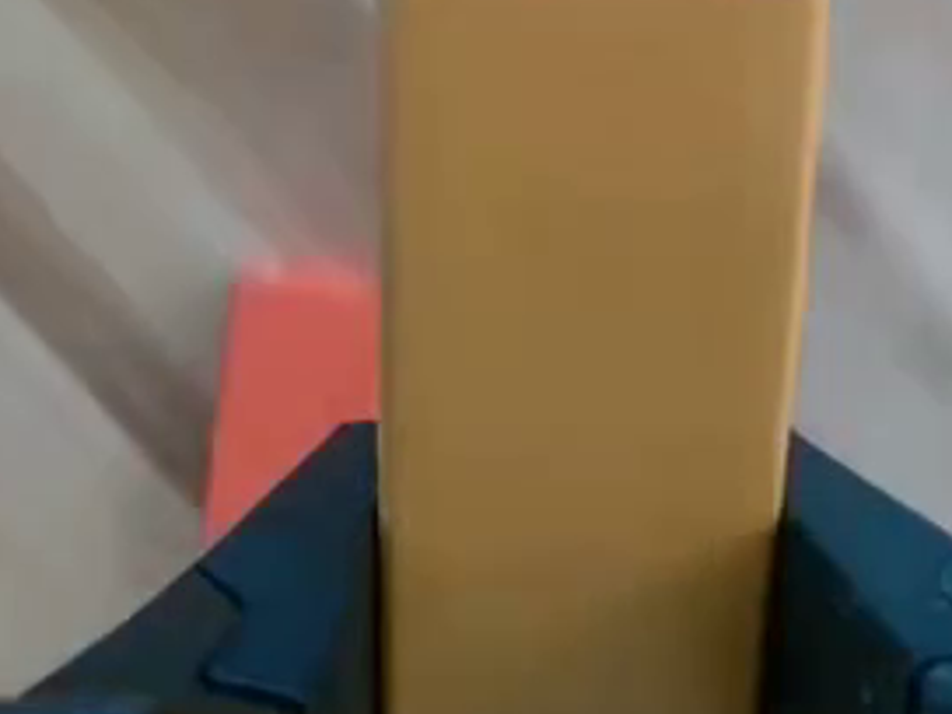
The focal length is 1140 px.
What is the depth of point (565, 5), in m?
0.074
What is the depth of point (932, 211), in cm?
21.2
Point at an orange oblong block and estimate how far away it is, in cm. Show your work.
Pixel: (600, 92)
Edges: (383, 370), (792, 370)
Apparent size = 792 - 383 = 409 px
Physical size ≈ 2.8 cm
Depth = focal length × physical size / apparent size = 1140 × 2.8 / 409 = 7.8 cm
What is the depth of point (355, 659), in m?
0.076
